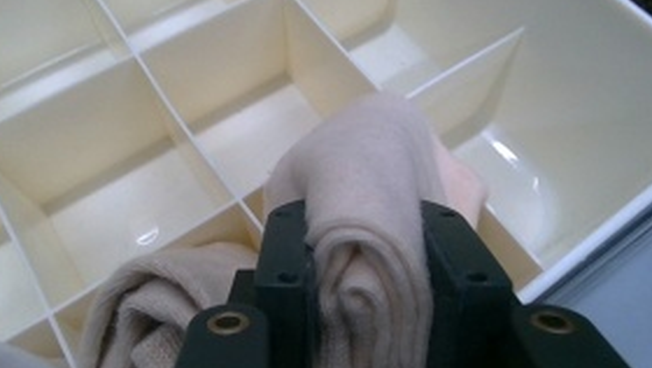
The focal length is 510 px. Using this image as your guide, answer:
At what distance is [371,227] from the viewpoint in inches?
3.19

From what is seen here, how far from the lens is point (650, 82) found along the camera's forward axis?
0.148 metres

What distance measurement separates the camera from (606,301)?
7.28 inches

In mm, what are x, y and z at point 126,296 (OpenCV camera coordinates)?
(-40, 23, 98)

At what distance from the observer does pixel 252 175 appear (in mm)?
199

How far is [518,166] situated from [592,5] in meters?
0.069

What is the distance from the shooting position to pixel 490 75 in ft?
0.621

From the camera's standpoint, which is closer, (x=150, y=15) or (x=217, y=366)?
(x=217, y=366)

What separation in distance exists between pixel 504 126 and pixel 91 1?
6.52 inches

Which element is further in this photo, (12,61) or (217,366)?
(12,61)

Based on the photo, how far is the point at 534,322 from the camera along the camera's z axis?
0.069 metres

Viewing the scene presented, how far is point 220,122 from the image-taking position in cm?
21.0

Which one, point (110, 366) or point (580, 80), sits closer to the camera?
point (110, 366)

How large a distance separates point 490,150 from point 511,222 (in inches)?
1.27

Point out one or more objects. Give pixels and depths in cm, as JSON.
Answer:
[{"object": "cream divided tray", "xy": [618, 87], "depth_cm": 15.7}, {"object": "rolled beige sock", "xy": [371, 224], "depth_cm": 8.1}]

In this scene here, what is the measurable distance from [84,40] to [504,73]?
0.174 metres

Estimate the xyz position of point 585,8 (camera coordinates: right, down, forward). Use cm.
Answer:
(7.7, -5.2, 15.5)

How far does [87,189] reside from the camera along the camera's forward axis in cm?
19.1
